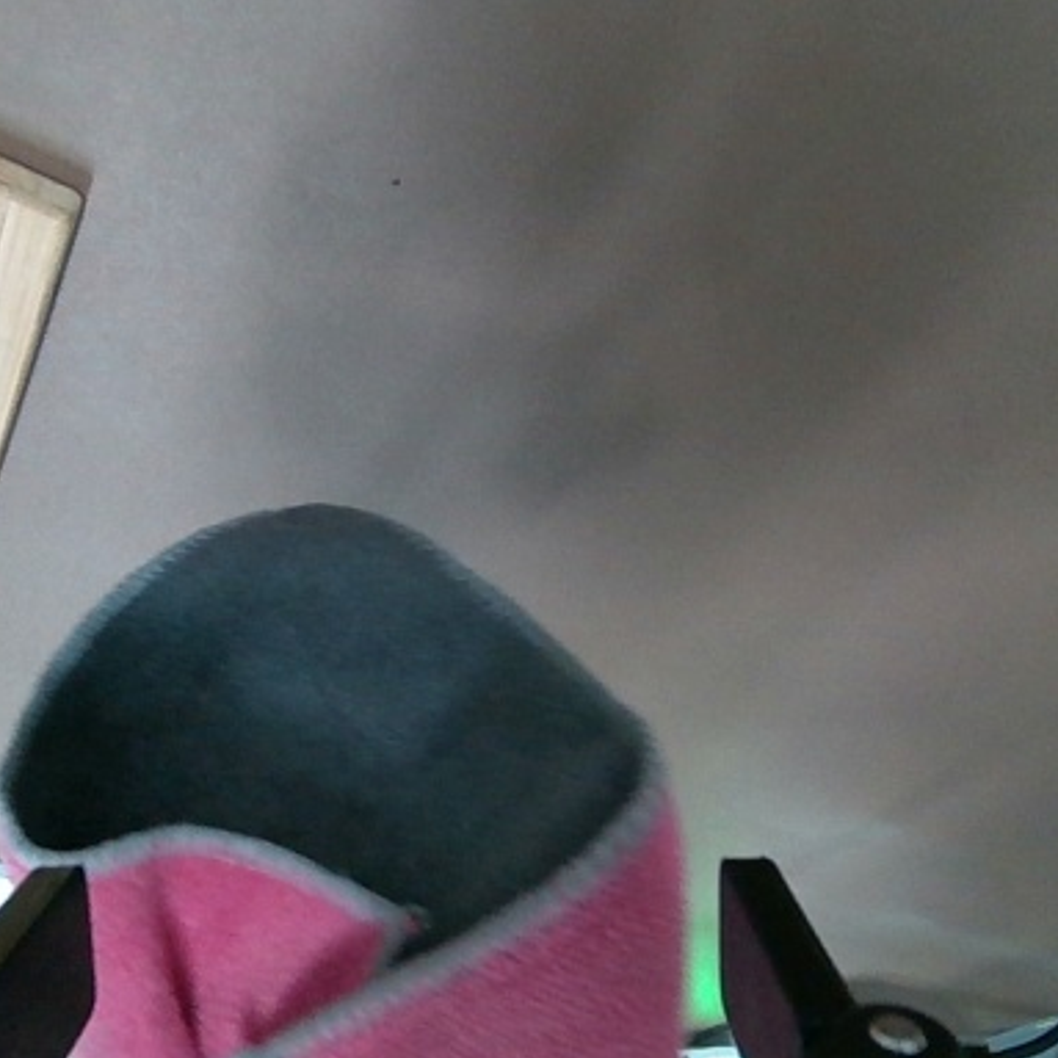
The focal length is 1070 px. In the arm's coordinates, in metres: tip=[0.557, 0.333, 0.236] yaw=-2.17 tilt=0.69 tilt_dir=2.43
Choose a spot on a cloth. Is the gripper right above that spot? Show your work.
Cloth: at (321, 719)
Spot straight below the gripper: (408, 877)
Offset right in the image ≈ -0.028 m
Offset up in the image ≈ -0.043 m, ignoring height (the point only appears above the landing spot because of the viewpoint)
Image right, in the arm's axes = (cos(yaw), sin(yaw)) = (cos(-2.17), sin(-2.17)) = (-0.564, -0.826)
Image up, in the arm's axes = (-sin(yaw), cos(yaw)) = (0.826, -0.564)
Move = offset right * image right + offset up * image up = -0.028 * (-0.564, -0.826) + (-0.043) * (0.826, -0.564) = (-0.020, 0.047) m
Goal = tip + move = (0.557, 0.333) + (-0.020, 0.047) = (0.537, 0.380) m
Length of the move = sqrt((-0.020)^2 + 0.047^2) = 0.051 m
Lined up (within 0.02 m)? 0.051 >= 0.02, so no
